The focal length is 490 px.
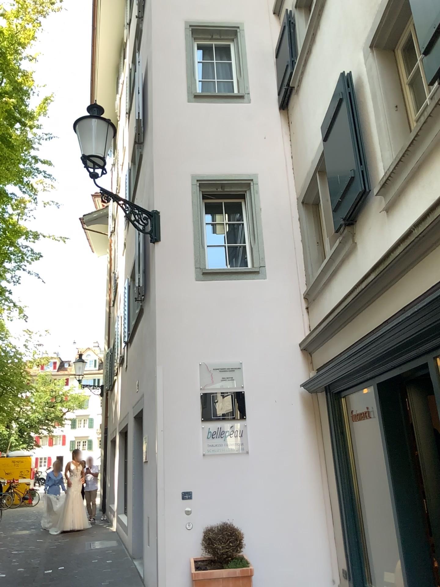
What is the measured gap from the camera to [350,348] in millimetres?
3805

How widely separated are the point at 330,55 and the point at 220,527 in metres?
4.62

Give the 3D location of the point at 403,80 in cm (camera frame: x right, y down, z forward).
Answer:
(130, -150, 348)

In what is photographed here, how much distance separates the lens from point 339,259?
4555 millimetres

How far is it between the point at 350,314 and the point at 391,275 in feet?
2.65

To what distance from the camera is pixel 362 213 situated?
402 centimetres

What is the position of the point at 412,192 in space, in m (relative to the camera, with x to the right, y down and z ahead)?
(1.19, -0.62, 3.05)

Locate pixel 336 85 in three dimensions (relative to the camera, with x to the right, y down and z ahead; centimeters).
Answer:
(99, -177, 420)

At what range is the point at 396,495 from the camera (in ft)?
12.7

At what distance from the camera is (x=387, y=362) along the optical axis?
357 cm

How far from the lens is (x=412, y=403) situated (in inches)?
156

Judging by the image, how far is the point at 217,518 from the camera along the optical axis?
4.93 metres

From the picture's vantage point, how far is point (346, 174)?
416 centimetres

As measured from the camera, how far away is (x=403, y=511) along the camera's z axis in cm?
378
